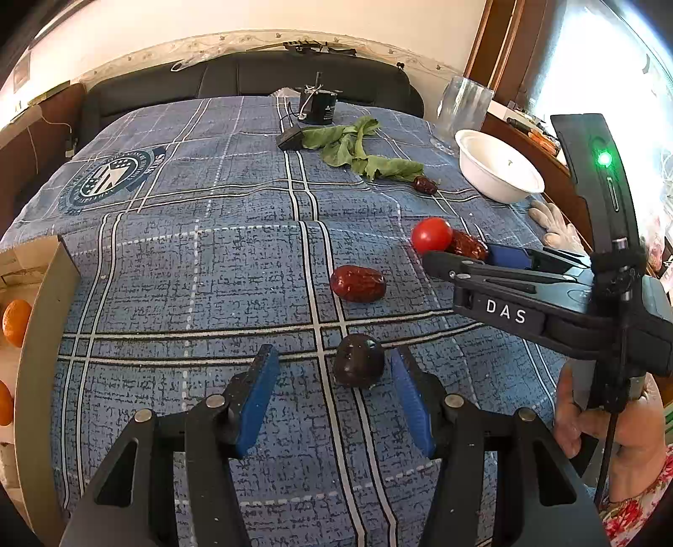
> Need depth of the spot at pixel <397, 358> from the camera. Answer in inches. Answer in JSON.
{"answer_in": 4}
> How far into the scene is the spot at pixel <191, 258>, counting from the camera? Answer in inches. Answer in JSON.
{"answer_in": 6}
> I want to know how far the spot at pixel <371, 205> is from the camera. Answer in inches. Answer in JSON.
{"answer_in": 8}
